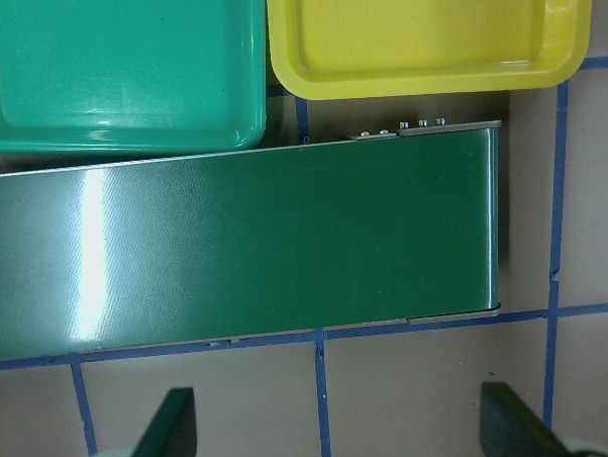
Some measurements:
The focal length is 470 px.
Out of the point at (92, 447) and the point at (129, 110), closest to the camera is the point at (129, 110).
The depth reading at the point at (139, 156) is forty centimetres.
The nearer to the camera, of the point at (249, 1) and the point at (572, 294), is the point at (249, 1).
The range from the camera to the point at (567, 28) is thirty-nine centimetres.
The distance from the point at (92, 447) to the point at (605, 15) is sixty-four centimetres.
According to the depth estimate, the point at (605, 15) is forty-one centimetres from the camera.
